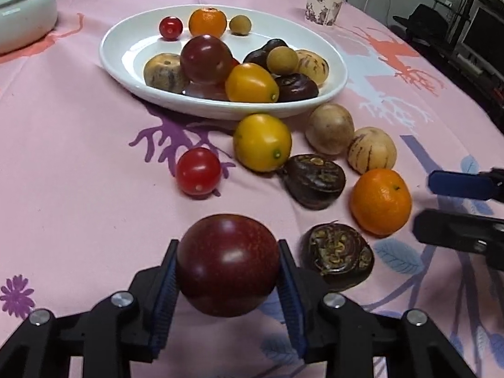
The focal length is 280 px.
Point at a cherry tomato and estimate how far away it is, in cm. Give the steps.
Position in the image: (198, 172)
Edges: (198, 147), (198, 198)
Apparent size = 198 − 147 = 51 px
True size ≈ 3.1 cm
Depth = focal length × true size ÷ apparent size = 280 × 3.1 ÷ 51 = 17.0 cm
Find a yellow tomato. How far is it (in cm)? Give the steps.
Position in the image: (263, 148)
Edges: (262, 114), (262, 173)
Apparent size = 173 − 114 = 59 px
True size ≈ 3.8 cm
Depth = focal length × true size ÷ apparent size = 280 × 3.8 ÷ 59 = 18.0 cm
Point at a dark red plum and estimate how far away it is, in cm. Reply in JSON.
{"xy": [227, 265], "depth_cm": 8.9}
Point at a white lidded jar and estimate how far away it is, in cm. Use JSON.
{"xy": [15, 17], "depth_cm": 25.8}
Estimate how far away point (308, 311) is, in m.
0.075
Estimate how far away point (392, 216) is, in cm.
15.4
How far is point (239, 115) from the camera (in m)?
0.194
